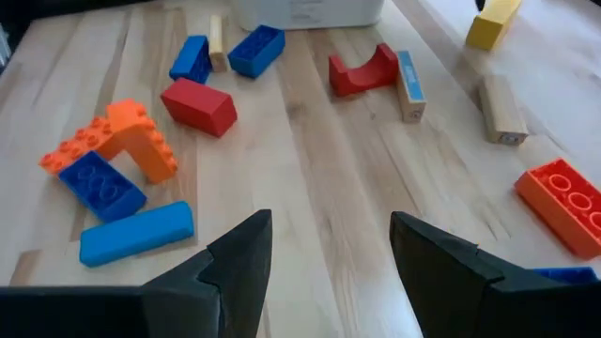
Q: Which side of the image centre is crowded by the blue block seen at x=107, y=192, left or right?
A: Left.
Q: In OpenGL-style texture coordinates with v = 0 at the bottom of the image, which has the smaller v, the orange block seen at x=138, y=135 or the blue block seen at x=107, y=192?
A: The blue block.
